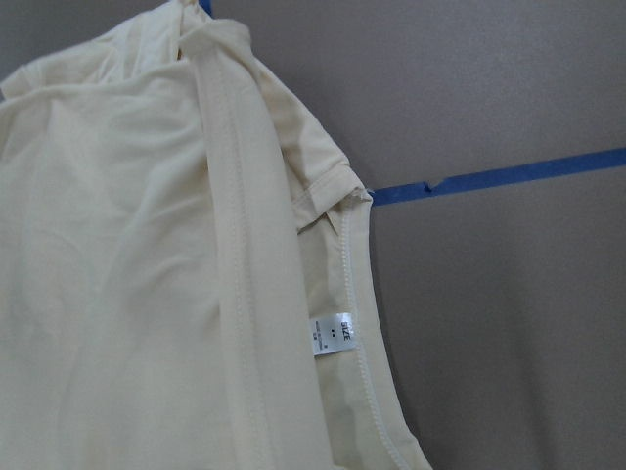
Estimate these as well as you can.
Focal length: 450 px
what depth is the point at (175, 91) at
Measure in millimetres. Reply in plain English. Relative to the camera, the point at (175, 91) sits at a depth of 307 millimetres.
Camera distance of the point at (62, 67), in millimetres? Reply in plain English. The point at (62, 67) has a depth from the camera of 317 millimetres.
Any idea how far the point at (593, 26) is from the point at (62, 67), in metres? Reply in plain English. Taking depth into account, the point at (593, 26) and the point at (62, 67) are 0.345 metres apart.
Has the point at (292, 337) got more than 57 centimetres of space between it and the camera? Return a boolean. False
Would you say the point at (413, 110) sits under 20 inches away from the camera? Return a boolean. True
